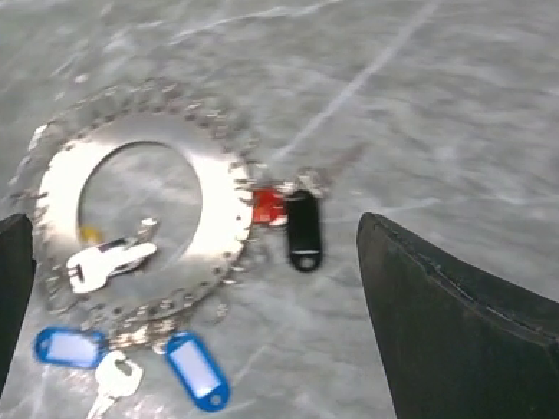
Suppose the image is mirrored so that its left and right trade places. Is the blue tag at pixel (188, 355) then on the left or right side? right
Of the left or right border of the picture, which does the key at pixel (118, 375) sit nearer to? left
